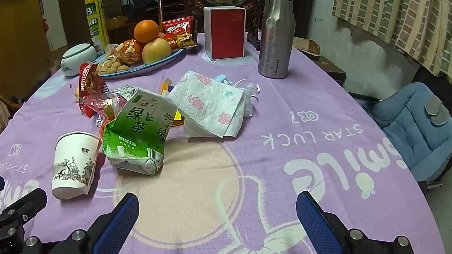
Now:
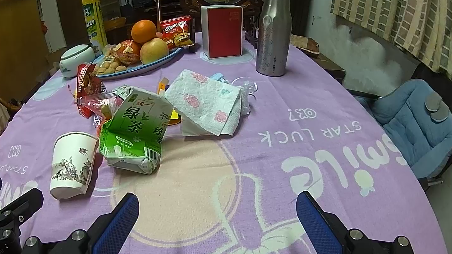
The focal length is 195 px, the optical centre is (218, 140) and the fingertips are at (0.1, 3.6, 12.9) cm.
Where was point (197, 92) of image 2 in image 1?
[201, 94]
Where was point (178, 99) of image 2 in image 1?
[182, 101]
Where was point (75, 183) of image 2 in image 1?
[77, 184]
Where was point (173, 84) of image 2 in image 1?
[177, 86]
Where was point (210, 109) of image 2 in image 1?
[214, 111]
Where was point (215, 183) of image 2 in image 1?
[219, 184]
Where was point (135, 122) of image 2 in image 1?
[138, 123]
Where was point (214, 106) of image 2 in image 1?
[218, 108]
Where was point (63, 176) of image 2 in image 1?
[66, 175]
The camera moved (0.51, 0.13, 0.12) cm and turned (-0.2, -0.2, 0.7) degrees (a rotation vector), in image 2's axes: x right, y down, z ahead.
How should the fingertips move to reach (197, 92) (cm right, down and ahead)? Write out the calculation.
Same point in image 1: (201, 94)
Lens distortion: small
Without the rotation = (201, 94) rotated by (0.2, 0.2, -0.7) degrees = (201, 94)
Parallax in x = 201 - 197 = 4 px, too small to triangulate
Estimated depth ≈ 25.1 cm
Right of the camera ≈ -2.8 cm
Down from the camera ≈ -6.3 cm
From the fingertips = (right, down, depth) - fingertips = (-2.8, -6.3, 25.1) - (0.1, 3.6, 12.9) = (-2.9, -9.9, 12.2) cm
Between the fingers? no
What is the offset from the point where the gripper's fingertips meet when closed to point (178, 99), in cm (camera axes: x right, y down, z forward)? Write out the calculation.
Same point in image 1: (182, 101)
Lens distortion: small
Without the rotation = (182, 101) rotated by (0.2, 0.2, -0.7) degrees = (182, 101)
Parallax in x = 182 - 178 = 4 px, too small to triangulate
Estimated depth ≈ 22.9 cm
Right of the camera ≈ -4.9 cm
Down from the camera ≈ -4.9 cm
From the fingertips = (right, down, depth) - fingertips = (-4.9, -4.9, 22.9) - (0.1, 3.6, 12.9) = (-5.0, -8.5, 10.0) cm
Between the fingers? no
